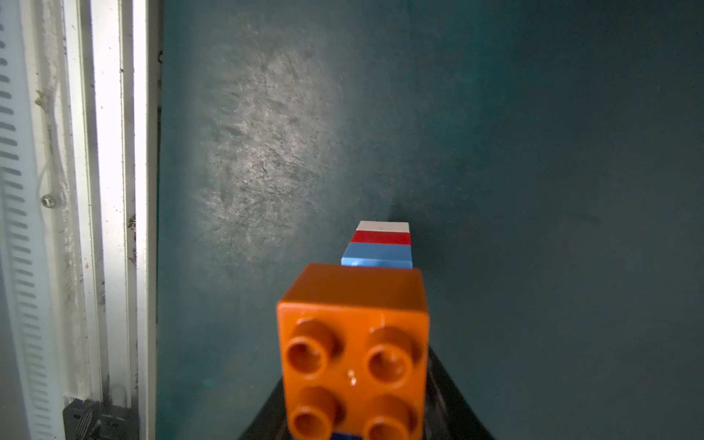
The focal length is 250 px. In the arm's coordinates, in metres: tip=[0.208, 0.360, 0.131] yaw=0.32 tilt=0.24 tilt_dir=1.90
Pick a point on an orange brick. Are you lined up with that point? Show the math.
Orange brick: at (350, 314)
Going straight down, the gripper lands at: (356, 246)
Offset right in the picture ≈ -0.001 m
Offset up in the picture ≈ 0.037 m (measured in the arm's xy plane; from this camera angle, the point appears below the landing spot)
Picture right, in the arm's axes = (cos(yaw), sin(yaw)) = (cos(0.32), sin(0.32)) = (0.949, 0.315)
Picture up, in the arm's axes = (-sin(yaw), cos(yaw)) = (-0.315, 0.949)
Move = offset right × picture right + offset up × picture up = -0.001 × (0.949, 0.315) + 0.037 × (-0.315, 0.949) = (-0.013, 0.035) m
Goal = tip + move = (0.208, 0.360) + (-0.013, 0.035) = (0.195, 0.395) m
Length of the move = √((-0.013)² + 0.035²) = 0.037 m
Lined up (within 0.02 m)? 0.037 ≥ 0.02, so no
